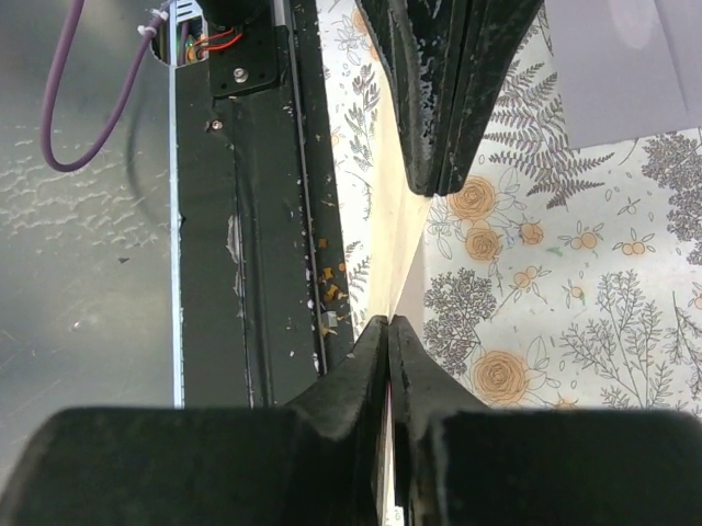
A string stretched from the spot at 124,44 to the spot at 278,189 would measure 10.4 inches.
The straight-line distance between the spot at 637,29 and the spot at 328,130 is 10.7 inches.
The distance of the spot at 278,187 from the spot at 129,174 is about 6.2 inches.
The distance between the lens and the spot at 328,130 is 17.5 inches.
